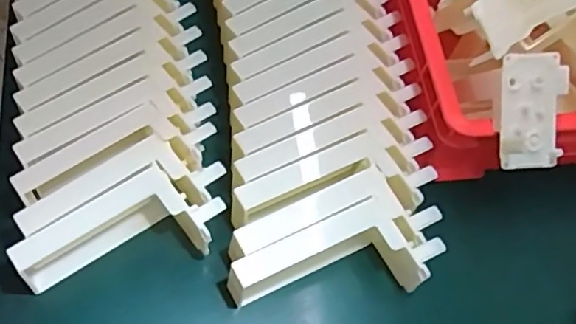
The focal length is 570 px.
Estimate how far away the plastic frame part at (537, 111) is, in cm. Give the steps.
Edges: (535, 53), (529, 169)
Actual size ≈ 8.0 cm
Size in the image = sqrt((535 - 529)^2 + (169 - 53)^2) = 116 px
Distance from the camera = focal length * actual size / size in the image = 570 * 8.0 / 116 = 39.3 cm
